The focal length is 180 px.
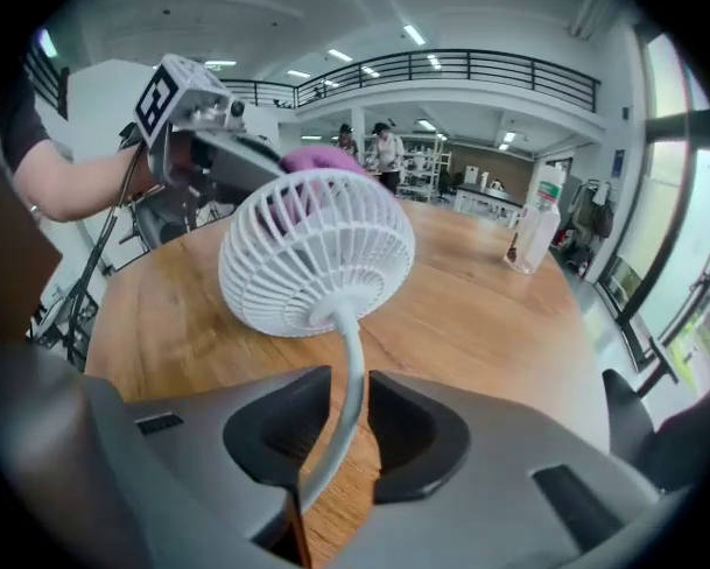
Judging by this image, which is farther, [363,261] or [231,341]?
[231,341]

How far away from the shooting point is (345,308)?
0.376 feet

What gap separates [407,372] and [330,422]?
0.078 metres

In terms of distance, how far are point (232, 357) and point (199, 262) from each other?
27.1 cm

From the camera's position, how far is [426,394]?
68mm

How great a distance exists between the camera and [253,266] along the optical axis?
9.2cm

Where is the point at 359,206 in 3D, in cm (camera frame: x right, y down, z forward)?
(0.3, -4.3, 9.3)

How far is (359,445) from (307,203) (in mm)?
163

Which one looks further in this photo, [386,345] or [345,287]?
[386,345]

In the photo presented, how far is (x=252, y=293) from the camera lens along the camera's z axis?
0.101 metres

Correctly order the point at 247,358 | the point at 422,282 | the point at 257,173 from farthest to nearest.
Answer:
1. the point at 422,282
2. the point at 247,358
3. the point at 257,173

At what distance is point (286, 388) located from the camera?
0.238ft

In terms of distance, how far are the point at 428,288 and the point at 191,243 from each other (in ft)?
1.939

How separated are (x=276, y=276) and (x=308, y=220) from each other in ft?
0.123

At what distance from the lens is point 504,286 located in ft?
0.800

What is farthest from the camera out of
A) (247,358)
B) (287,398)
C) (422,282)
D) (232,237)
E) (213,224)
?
(213,224)

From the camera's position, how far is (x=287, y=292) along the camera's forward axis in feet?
0.345

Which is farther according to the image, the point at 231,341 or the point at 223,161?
the point at 231,341

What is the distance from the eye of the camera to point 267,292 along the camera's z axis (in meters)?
0.103

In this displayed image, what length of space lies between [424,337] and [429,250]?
0.209 meters

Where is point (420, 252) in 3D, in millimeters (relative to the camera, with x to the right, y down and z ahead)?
(123, -60, 319)

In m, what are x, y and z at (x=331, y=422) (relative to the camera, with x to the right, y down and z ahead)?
(-0.018, 0.111, 0.120)

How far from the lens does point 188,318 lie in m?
0.182
